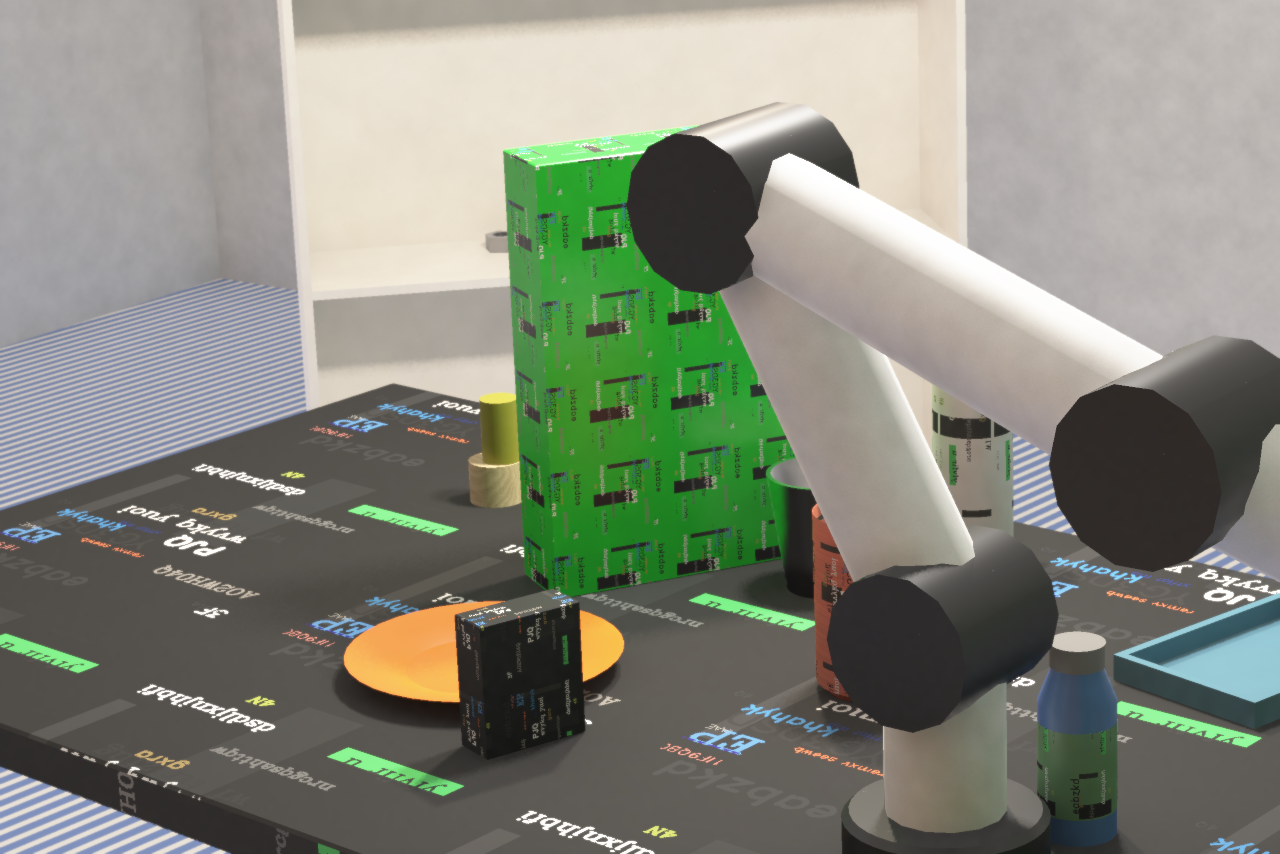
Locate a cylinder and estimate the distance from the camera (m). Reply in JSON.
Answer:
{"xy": [493, 483], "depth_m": 2.274}

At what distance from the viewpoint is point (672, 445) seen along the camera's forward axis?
2093 millimetres

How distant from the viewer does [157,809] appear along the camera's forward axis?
1829 mm

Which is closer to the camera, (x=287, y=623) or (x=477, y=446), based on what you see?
(x=287, y=623)

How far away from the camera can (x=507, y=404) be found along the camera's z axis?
7.422 ft

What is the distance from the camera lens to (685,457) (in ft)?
6.888

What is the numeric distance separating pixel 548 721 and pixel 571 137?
1.699 m

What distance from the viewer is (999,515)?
2.094 m

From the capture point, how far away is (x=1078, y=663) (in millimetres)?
1665

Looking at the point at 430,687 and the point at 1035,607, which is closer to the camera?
the point at 1035,607

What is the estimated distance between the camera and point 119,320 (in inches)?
228.18

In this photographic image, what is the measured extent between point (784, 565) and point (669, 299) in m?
0.191

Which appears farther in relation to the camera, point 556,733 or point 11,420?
point 11,420

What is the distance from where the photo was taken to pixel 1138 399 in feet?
4.416

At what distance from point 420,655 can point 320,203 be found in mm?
1533

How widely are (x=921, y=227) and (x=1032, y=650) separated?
242 millimetres

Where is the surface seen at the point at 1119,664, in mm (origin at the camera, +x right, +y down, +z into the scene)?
(289, 143, 1909)

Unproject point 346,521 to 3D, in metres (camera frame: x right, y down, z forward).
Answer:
(-0.209, 0.067, 2.263)
